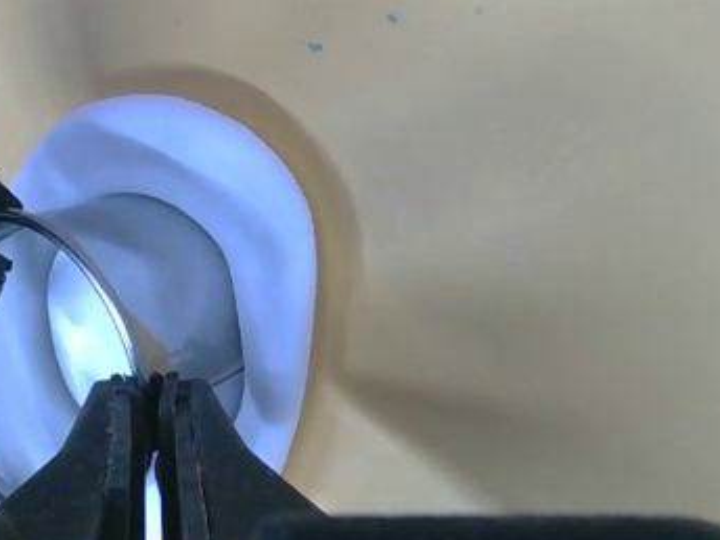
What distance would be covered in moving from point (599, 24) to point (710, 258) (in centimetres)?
3.4

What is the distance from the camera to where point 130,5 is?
0.165m

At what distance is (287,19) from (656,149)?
6.0 centimetres

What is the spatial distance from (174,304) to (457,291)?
0.046 m

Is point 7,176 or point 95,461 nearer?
point 95,461

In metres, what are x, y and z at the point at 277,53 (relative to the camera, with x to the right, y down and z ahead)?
(-0.014, -0.036, 0.152)

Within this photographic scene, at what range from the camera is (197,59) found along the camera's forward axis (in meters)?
0.160

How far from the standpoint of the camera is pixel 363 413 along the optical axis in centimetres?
16.1

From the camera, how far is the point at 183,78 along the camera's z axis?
0.534ft

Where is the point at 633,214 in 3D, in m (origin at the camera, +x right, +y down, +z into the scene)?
(0.035, -0.008, 0.131)

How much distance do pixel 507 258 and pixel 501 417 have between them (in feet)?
0.083

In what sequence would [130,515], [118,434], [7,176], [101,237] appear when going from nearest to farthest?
[130,515] → [118,434] → [101,237] → [7,176]

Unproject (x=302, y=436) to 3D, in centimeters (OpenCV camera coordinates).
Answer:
(-1.1, 3.0, 16.9)

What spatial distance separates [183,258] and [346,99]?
1.55 inches

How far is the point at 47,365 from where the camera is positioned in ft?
0.554

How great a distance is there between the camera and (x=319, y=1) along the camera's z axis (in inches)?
5.72

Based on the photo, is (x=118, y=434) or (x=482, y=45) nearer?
(x=118, y=434)

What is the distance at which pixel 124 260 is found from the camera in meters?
0.153

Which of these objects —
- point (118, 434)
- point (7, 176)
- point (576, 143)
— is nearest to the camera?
point (118, 434)

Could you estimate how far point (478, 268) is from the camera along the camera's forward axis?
0.144 meters

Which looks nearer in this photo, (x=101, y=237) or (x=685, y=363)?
(x=685, y=363)

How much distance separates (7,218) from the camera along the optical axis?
0.149 m
